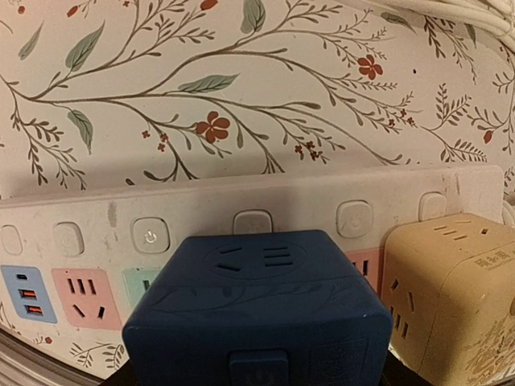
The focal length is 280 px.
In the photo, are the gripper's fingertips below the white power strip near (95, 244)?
Yes.
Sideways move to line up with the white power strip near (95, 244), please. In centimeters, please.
Left 7.1 cm.
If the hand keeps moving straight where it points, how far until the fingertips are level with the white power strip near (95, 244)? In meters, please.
0.021 m.
